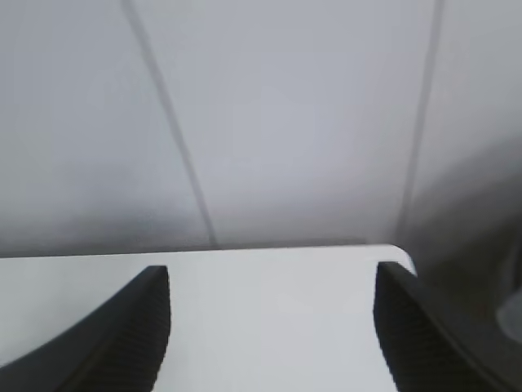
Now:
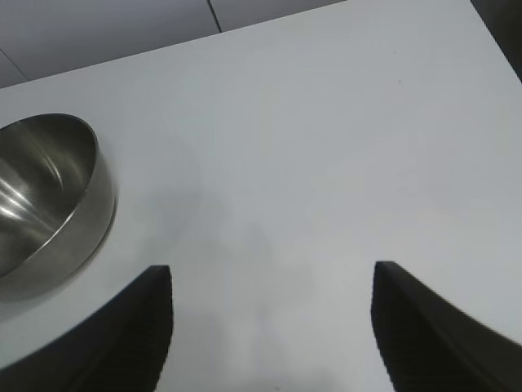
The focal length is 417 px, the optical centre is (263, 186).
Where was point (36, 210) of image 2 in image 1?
out of view
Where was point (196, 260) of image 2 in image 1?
out of view
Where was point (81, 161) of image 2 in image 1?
out of view
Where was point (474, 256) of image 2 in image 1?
out of view
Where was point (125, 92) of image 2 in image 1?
hidden
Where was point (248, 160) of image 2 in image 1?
out of view
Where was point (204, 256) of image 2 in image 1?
out of view
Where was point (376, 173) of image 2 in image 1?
out of view
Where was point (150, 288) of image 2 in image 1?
on the gripper
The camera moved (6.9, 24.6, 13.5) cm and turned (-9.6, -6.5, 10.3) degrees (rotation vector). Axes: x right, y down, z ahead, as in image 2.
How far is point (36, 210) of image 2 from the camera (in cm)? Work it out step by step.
Match in image 1: out of view, so can't triangulate
Depth ≈ 39.8 cm
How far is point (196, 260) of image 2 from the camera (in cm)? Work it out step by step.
Match in image 1: out of view, so can't triangulate
Depth ≈ 31.7 cm
